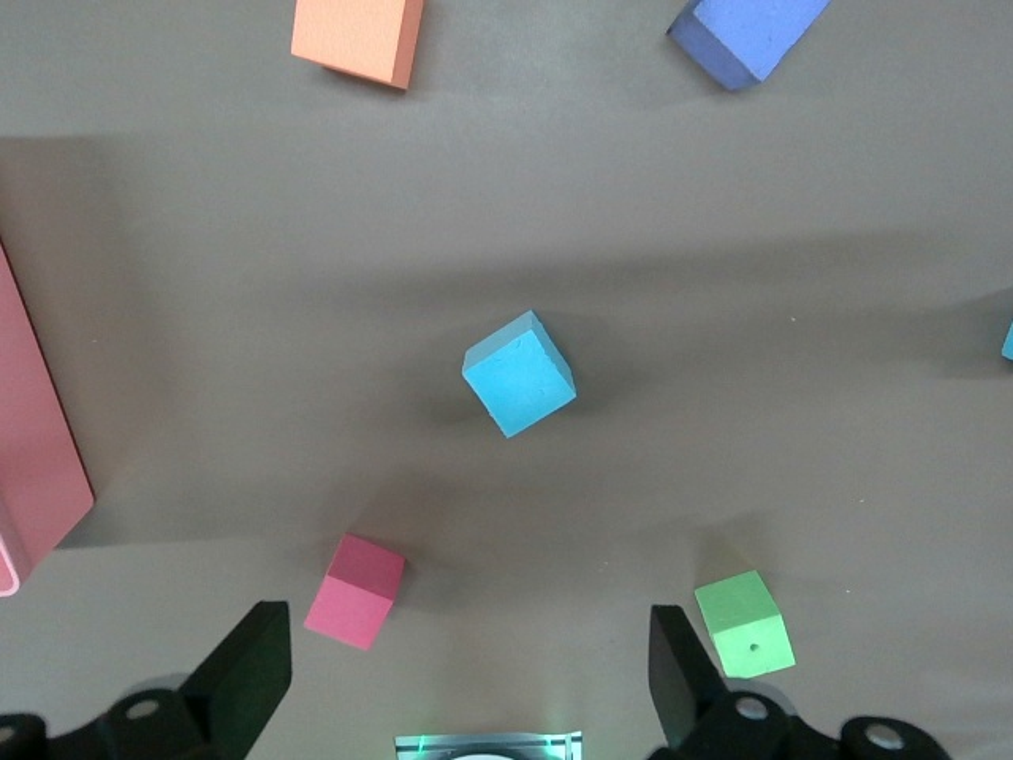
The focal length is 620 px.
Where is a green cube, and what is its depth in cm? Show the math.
Position in the image: (744, 618)
Edges: (713, 637), (780, 615)
Span in pixels = √((780 - 713)² + (637 - 615)²) = 71 px
Real span ≈ 5.8 cm
Depth = focal length × real span / span in pixels = 620 × 5.8 / 71 = 50.6 cm
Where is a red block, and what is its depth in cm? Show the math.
Position in the image: (353, 602)
Edges: (337, 638), (378, 547)
Span in pixels = √((378 - 337)² + (638 - 547)²) = 100 px
Real span ≈ 8.0 cm
Depth = focal length × real span / span in pixels = 620 × 8.0 / 100 = 49.6 cm
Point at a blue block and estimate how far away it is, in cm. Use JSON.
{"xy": [515, 371], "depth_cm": 42.5}
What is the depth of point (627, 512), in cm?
53.8
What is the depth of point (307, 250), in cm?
45.5
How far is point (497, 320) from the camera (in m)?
0.47
